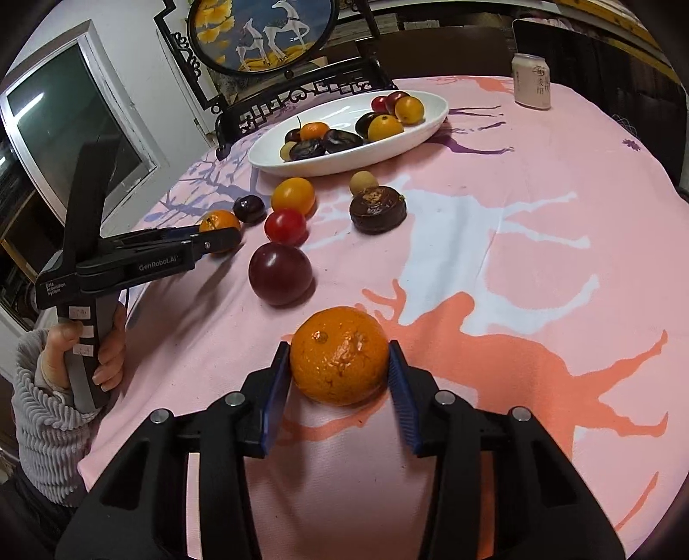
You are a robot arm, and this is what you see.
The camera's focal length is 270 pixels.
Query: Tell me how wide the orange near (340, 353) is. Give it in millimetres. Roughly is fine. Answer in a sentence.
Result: The real width of the orange near (340, 353) is roughly 40 mm.
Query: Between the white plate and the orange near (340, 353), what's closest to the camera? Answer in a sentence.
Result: Between the white plate and the orange near (340, 353), the one more in the foreground is the orange.
